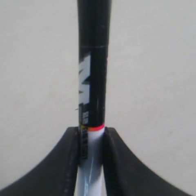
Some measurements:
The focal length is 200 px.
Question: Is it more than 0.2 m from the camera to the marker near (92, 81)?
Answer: Nope

